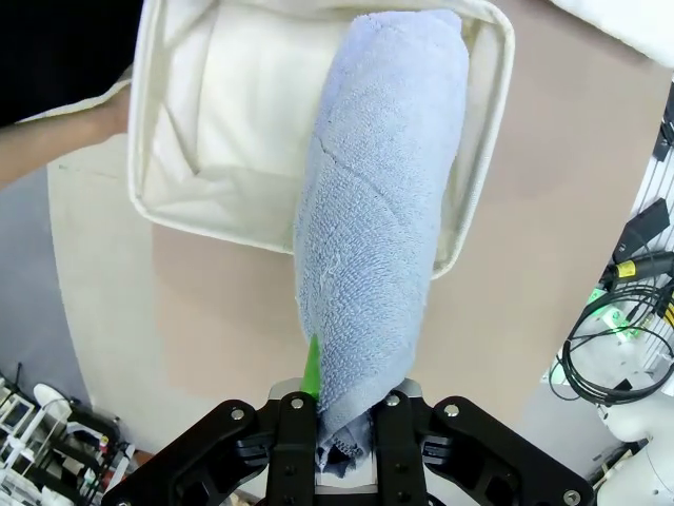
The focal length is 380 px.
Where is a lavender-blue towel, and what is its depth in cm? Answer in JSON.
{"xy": [379, 210], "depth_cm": 14.0}
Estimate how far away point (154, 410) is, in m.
1.969
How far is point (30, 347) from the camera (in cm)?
189.9
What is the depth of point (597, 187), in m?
0.385
